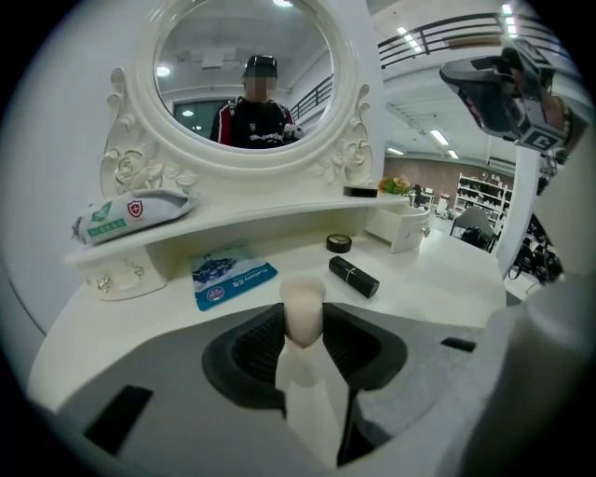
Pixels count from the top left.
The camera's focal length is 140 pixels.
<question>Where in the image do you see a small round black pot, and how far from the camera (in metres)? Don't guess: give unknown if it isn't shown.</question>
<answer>(x=340, y=243), 0.256 m</answer>
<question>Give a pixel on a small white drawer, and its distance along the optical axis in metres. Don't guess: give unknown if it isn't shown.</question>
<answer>(x=400, y=226), 0.221 m</answer>
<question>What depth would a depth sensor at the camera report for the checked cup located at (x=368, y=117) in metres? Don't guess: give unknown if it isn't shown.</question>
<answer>unknown</answer>
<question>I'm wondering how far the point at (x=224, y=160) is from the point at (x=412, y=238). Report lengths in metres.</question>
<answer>0.387 m.</answer>
